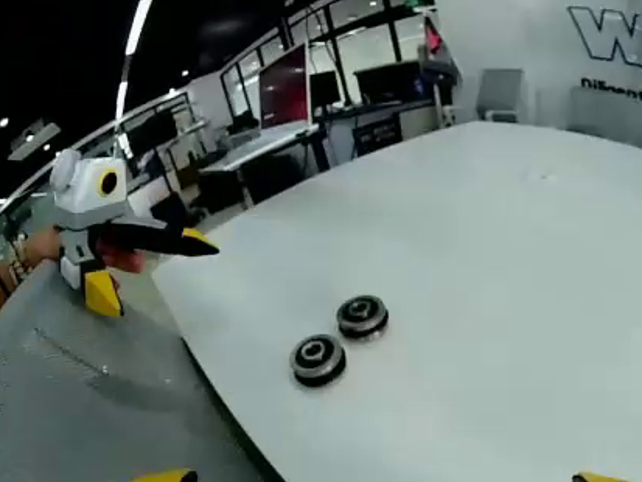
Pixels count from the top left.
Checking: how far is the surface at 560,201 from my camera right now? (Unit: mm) Its depth is about 389mm.
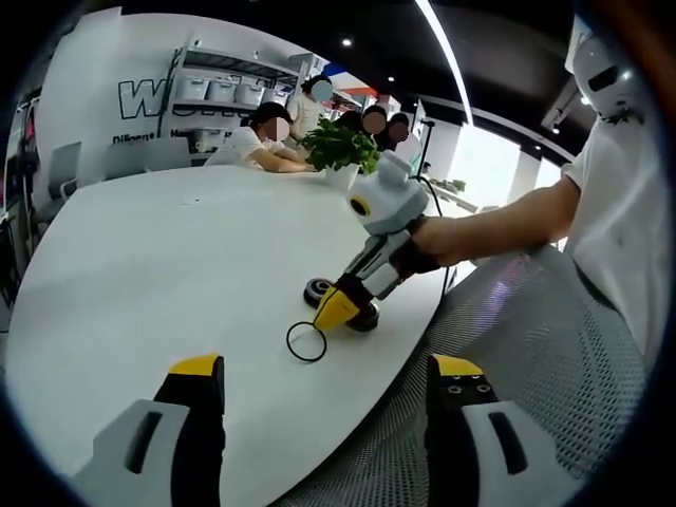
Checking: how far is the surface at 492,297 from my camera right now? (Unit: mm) Its depth is about 240mm.
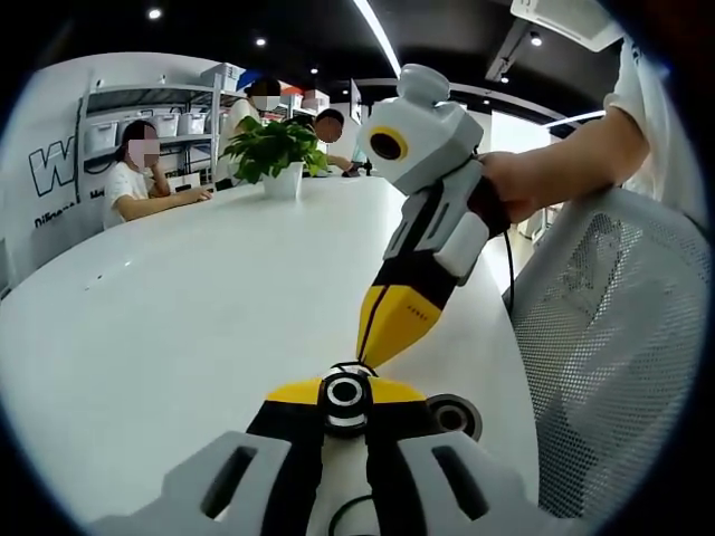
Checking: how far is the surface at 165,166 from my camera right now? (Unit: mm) Its depth is about 1874mm.
